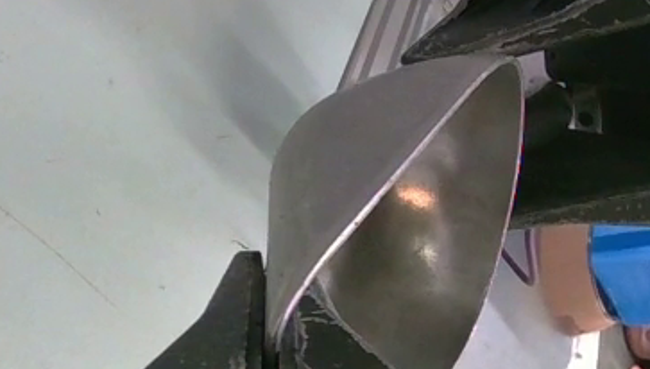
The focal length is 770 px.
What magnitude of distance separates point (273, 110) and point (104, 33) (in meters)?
0.156

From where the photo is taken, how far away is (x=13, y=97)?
0.402m

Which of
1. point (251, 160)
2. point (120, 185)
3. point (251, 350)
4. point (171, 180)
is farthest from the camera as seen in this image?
point (251, 160)

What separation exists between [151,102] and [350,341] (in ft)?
1.327

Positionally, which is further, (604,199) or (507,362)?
(507,362)

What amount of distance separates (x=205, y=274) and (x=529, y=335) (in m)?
0.493

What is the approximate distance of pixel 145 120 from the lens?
18.65 inches

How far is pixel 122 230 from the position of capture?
0.447m

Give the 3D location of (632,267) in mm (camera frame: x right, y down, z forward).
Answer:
(341, 93, 875)

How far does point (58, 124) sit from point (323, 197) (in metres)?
0.326

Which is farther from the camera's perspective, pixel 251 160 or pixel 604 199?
pixel 251 160

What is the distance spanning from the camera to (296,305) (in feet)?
0.357

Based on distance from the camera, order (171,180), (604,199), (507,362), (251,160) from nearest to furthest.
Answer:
(604,199)
(171,180)
(251,160)
(507,362)

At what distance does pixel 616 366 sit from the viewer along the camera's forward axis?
345.6 centimetres

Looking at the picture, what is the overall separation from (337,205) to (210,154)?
0.395m

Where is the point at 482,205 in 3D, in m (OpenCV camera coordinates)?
(0.043, 0.006, 0.213)

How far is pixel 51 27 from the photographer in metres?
0.428

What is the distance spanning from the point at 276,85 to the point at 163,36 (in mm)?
113

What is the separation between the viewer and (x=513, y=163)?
212 mm

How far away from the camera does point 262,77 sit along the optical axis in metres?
0.574

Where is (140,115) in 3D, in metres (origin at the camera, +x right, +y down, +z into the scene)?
(-0.115, -0.043, 0.471)

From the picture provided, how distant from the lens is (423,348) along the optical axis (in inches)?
7.77
